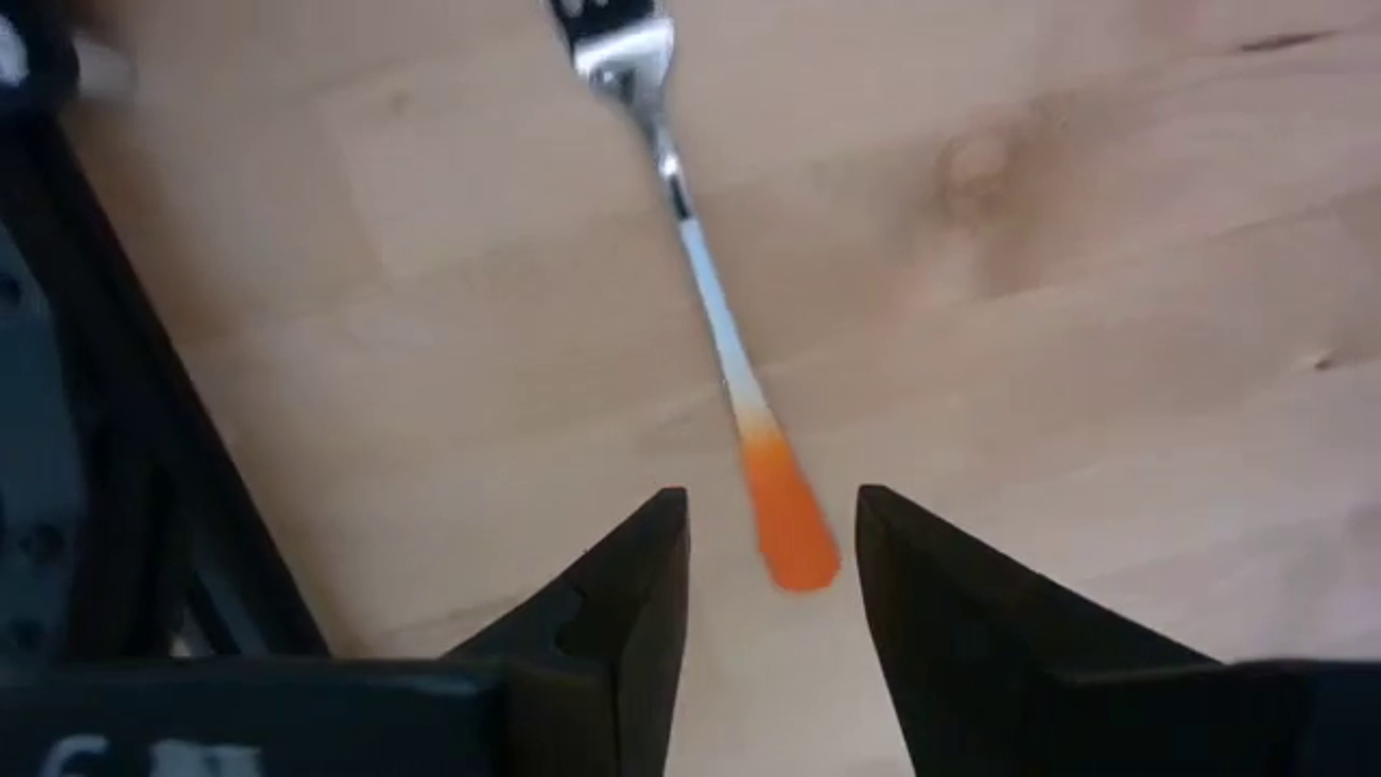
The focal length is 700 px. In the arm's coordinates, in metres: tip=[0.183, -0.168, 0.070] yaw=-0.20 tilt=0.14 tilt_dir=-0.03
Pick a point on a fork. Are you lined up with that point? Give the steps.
Fork: at (788, 512)
Spot straight below the gripper: (696, 378)
Offset right in the picture ~ 0.025 m
Offset up in the picture ~ -0.039 m
Picture right, in the arm's axes = (cos(yaw), sin(yaw)) = (cos(-0.20), sin(-0.20)) = (0.980, -0.199)
Picture up, in the arm's axes = (-sin(yaw), cos(yaw)) = (0.199, 0.980)
Move = offset right * picture right + offset up * picture up = 0.025 * (0.980, -0.199) + (-0.039) * (0.199, 0.980) = (0.017, -0.043) m
New position = tip + move = (0.183, -0.168) + (0.017, -0.043) = (0.200, -0.211) m
Distance to move = sqrt(0.017**2 + (-0.043)**2) = 0.046 m
Lined up (within 0.02 m)? 0.046 >= 0.02, so no
